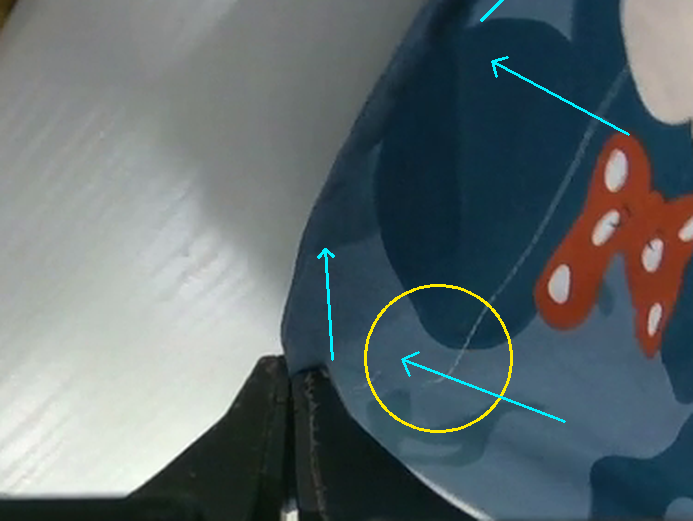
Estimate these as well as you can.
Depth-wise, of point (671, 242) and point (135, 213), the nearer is point (135, 213).
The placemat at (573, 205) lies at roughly 7.9 in from the camera.
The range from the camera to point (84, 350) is 7.8 in.
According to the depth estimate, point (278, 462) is 3.5 in from the camera.
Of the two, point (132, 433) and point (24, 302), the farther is point (132, 433).
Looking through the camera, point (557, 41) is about 6.9 in away.
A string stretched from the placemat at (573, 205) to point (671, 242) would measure 1.6 in.
